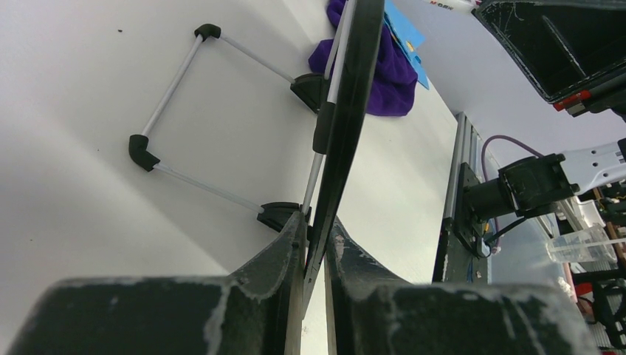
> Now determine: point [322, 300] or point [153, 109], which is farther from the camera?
Point [322, 300] is deeper.
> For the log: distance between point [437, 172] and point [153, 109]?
~0.449 m
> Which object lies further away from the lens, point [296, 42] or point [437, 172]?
Probably point [437, 172].
